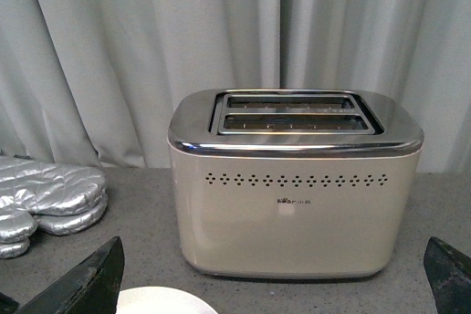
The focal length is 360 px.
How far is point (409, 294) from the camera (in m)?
0.399
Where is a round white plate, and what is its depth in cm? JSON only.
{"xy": [146, 308], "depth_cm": 37.7}
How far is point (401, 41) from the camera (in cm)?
52.5
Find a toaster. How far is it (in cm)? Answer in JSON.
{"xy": [294, 178], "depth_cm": 32.8}
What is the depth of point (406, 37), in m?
0.535
